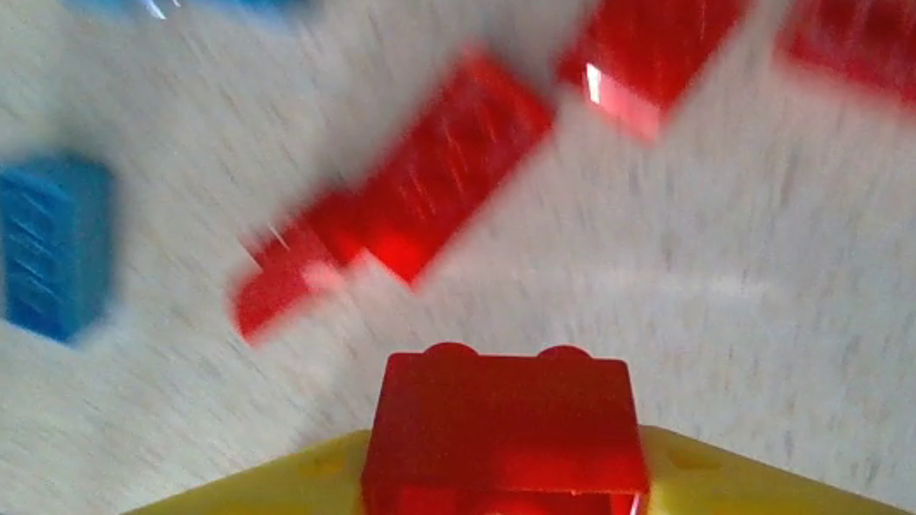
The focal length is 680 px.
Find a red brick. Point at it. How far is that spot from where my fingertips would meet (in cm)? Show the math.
Where the fingertips would meet: at (503, 462), depth ≈ 9.3 cm
Red brick: at (503, 445), depth ≈ 7.4 cm
Forward = object depth - fingertip depth = 7.4 - 9.3 = -1.9 cm
Right of the fingertips ≈ 0.0 cm
Down from the fingertips ≈ -0.9 cm
Distance = √(forward² + right² + down²) = √((-1.9)² + 0.0² + (-0.9)²) = 2.1 cm
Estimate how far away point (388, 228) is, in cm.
19.1
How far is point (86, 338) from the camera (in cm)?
24.4
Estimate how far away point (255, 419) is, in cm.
26.4
